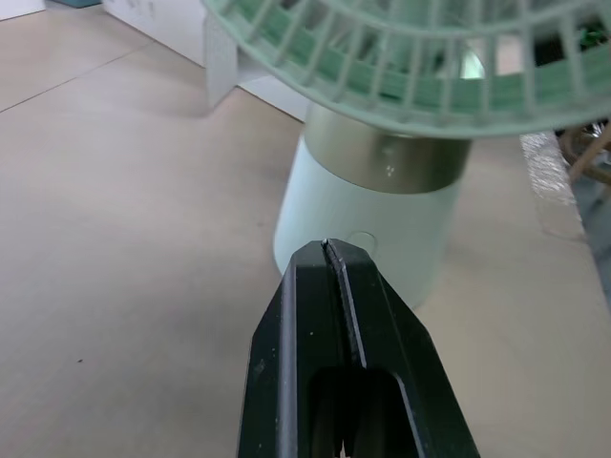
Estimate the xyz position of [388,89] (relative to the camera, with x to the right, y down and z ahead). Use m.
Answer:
(0.019, -0.033, 0.090)

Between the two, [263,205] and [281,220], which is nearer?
[281,220]

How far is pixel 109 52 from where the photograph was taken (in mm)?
333

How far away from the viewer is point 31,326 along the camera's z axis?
135 mm

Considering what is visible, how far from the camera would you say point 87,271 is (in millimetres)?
156

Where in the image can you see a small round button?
(364, 240)

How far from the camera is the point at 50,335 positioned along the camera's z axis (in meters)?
0.134

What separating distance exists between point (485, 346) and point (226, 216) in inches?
5.28

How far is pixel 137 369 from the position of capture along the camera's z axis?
0.130 meters

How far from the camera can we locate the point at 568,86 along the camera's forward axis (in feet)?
0.243

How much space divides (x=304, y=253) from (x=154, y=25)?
37.5cm

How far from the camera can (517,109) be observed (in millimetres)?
80

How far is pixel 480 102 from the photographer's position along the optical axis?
0.274 feet

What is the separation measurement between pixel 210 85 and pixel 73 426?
22.5 cm

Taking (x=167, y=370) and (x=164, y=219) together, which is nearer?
(x=167, y=370)

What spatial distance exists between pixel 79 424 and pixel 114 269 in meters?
0.063

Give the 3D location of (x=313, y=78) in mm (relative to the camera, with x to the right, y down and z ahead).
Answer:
(2, -38, 95)

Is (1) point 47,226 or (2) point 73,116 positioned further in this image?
(2) point 73,116
